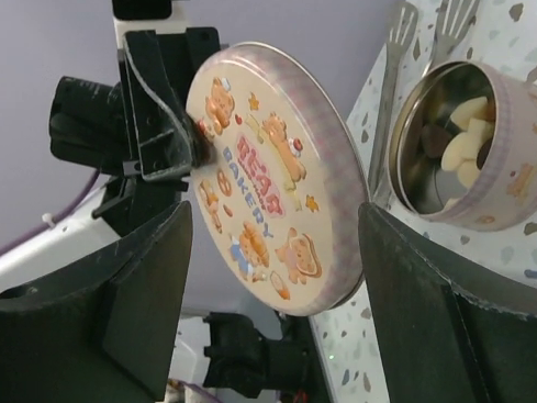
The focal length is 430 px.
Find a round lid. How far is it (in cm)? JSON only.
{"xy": [281, 190], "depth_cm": 17.6}
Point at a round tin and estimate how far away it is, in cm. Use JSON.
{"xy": [519, 174], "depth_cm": 30.6}
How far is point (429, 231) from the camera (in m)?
0.432
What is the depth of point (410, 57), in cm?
54.0
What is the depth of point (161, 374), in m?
0.111
